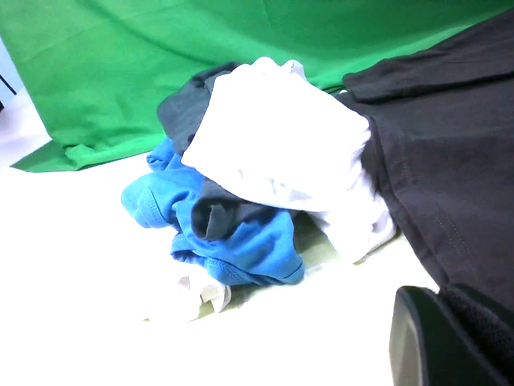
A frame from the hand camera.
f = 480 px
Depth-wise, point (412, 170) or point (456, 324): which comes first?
point (456, 324)
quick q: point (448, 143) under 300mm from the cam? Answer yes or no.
no
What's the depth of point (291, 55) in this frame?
roughly 604mm
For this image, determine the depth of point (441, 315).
roughly 101mm
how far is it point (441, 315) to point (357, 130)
roughly 308mm
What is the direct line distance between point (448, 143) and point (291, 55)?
roughly 254mm
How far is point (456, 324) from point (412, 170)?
roughly 317mm
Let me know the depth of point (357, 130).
roughly 396mm
